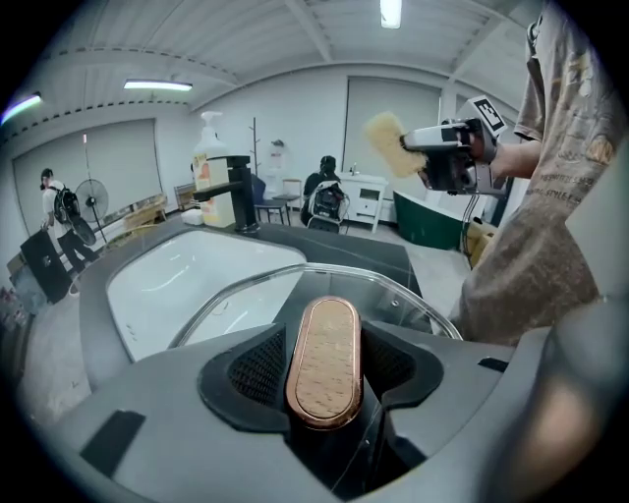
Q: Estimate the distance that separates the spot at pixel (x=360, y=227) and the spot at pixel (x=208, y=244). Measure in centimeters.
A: approx. 249.6 cm
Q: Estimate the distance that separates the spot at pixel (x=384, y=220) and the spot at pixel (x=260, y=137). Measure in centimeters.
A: approx. 301.3 cm
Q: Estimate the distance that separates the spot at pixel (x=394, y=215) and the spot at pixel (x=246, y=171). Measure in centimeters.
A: approx. 288.2 cm
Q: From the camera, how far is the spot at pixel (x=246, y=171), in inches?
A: approx. 12.0 in
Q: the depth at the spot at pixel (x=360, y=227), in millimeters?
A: approx. 2582 mm
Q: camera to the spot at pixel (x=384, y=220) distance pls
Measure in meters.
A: approx. 2.726 m
